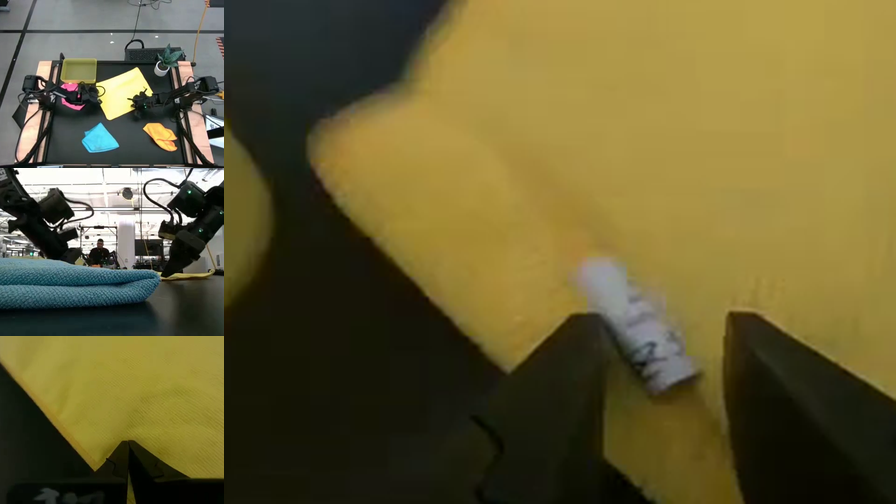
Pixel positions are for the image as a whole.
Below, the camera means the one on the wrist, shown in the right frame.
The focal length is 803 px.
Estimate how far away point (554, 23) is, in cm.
15.5
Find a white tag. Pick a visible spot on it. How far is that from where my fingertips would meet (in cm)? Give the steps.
Where the fingertips would meet: at (668, 355), depth: about 11.0 cm
White tag: at (638, 327), depth: about 11.8 cm
Ahead = object depth - fingertip depth = 11.8 - 11.0 = 0.8 cm
Right of the fingertips: about -0.4 cm
Down from the fingertips: about -0.3 cm
Total distance = sqrt(ahead^2 + right^2 + down^2) = sqrt(0.8^2 + (-0.4)^2 + (-0.3)^2) = 0.9 cm
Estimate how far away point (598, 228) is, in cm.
13.1
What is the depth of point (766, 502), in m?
0.09
